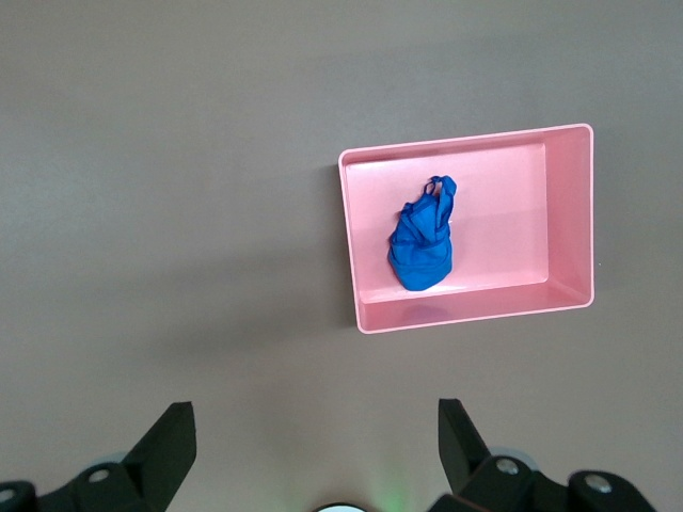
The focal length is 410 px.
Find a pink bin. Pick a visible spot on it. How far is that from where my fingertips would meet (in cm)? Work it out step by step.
Where the fingertips would meet: pixel (316, 407), depth ~ 16.4 cm
Pink bin: pixel (566, 228), depth ~ 57.9 cm
Ahead = object depth - fingertip depth = 57.9 - 16.4 = 41.5 cm
Right of the fingertips ~ 32.4 cm
Down from the fingertips ~ -10.1 cm
Distance = sqrt(ahead**2 + right**2 + down**2) = sqrt(41.5**2 + 32.4**2 + (-10.1)**2) = 53.6 cm
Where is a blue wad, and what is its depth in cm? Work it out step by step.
Location: (424, 243)
Opposite edges: (418, 291), (424, 186)
Size in the image = sqrt((424 - 418)**2 + (291 - 186)**2) = 105 px
Physical size ~ 15.6 cm
Depth = focal length * physical size / size in the image = 410 * 15.6 / 105 = 60.9 cm
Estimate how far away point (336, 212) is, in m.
0.61
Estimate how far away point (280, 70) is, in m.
0.57
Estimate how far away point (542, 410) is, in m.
0.68
